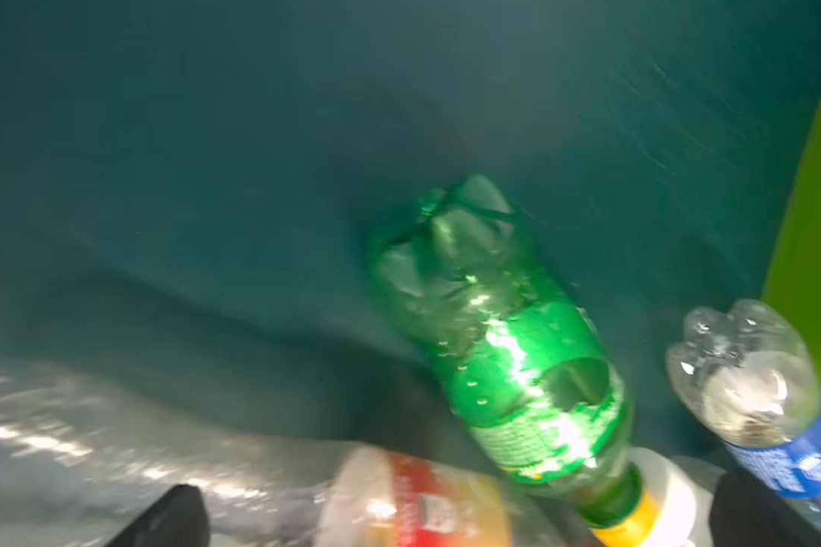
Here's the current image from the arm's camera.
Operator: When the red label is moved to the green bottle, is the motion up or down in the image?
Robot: up
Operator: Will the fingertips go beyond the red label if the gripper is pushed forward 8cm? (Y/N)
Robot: Y.
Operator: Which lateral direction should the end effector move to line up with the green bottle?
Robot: right
